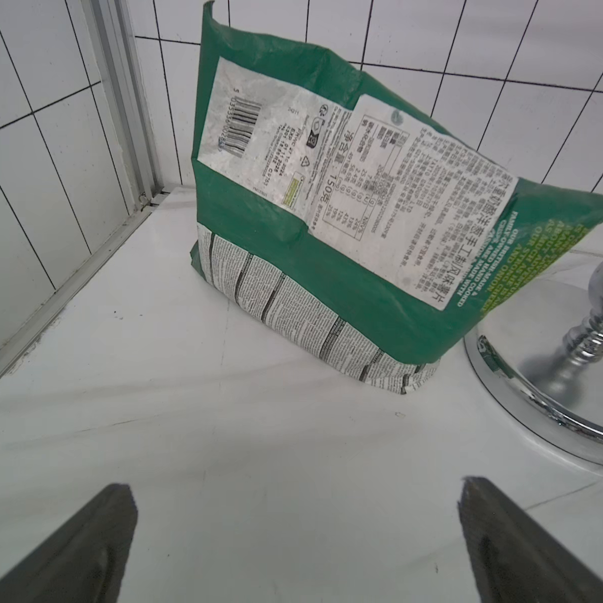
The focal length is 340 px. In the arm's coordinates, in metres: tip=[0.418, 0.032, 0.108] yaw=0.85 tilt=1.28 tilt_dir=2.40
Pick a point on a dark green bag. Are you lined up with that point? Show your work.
Dark green bag: pixel (369, 237)
Where the gripper would land if lowered straight down: (263, 568)
Error right in the picture ≈ 0.054 m
Error up in the picture ≈ 0.131 m
Picture right, in the arm's axes = (cos(yaw), sin(yaw)) = (cos(0.85), sin(0.85)) = (0.660, 0.751)
Picture up, in the arm's axes = (-sin(yaw), cos(yaw)) = (-0.751, 0.660)
Move = error right · picture right + error up · picture up = 0.054 · (0.660, 0.751) + 0.131 · (-0.751, 0.660) = (-0.063, 0.127) m
Target = tip + move = (0.418, 0.032) + (-0.063, 0.127) = (0.355, 0.159) m
Distance to move = √((-0.063)² + 0.127²) = 0.142 m
Lined up (within 0.02 m)? 0.142 ≥ 0.02, so no
